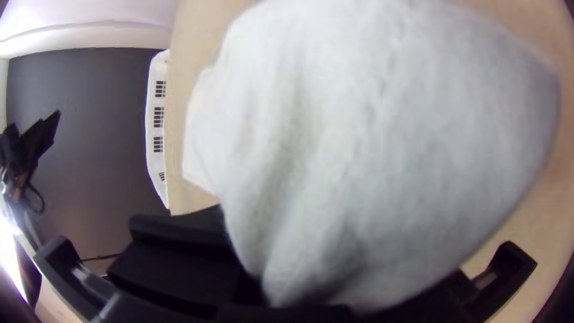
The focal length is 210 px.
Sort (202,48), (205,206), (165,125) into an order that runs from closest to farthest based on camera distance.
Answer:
(202,48) < (205,206) < (165,125)

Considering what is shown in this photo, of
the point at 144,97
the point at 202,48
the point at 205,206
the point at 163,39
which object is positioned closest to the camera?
the point at 202,48

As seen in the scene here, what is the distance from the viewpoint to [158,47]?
1129 millimetres

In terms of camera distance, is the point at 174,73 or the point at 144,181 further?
the point at 144,181

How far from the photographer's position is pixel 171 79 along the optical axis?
45.3 centimetres

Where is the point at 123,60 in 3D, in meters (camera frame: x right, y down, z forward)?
(-1.109, -0.522, 0.984)

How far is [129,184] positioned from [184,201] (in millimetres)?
1109

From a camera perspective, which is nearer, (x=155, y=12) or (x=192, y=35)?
(x=192, y=35)

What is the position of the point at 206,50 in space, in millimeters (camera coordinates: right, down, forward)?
(-132, -141, 296)

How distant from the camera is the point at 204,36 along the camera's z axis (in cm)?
30.3

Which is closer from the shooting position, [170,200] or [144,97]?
[170,200]

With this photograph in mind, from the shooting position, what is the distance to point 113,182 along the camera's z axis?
1015 mm

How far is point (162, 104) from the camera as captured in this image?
844mm

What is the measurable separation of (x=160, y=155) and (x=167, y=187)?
1.323 feet

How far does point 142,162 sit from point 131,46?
2.693 ft

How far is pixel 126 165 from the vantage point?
110.1cm

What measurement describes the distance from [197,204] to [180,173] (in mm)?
111

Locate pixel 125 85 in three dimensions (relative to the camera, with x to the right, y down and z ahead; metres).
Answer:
(-1.091, -0.347, 1.038)

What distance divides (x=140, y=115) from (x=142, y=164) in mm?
348

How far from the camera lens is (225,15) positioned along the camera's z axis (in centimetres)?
25.3

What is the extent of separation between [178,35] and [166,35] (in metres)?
0.660

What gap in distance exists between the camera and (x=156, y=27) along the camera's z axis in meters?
0.728

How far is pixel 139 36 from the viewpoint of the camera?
0.795 m
